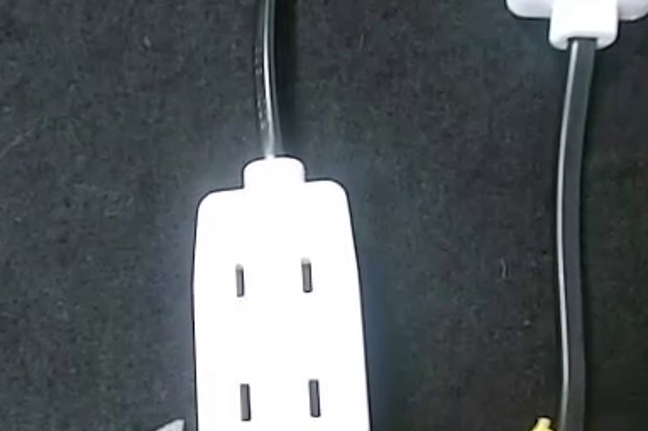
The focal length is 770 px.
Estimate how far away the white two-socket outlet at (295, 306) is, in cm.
13.1
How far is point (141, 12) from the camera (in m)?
0.164
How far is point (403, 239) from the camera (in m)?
0.150
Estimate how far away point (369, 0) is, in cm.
15.8
